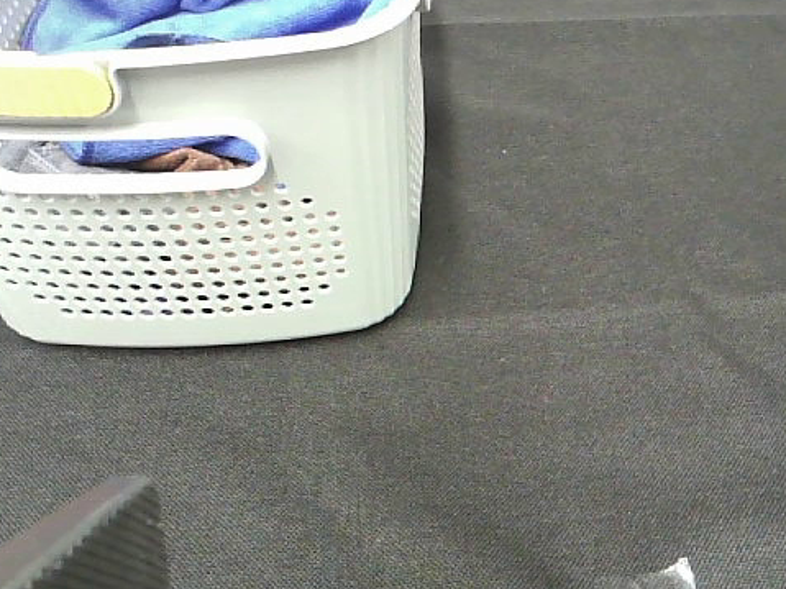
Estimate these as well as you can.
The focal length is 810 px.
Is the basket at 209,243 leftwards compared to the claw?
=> yes
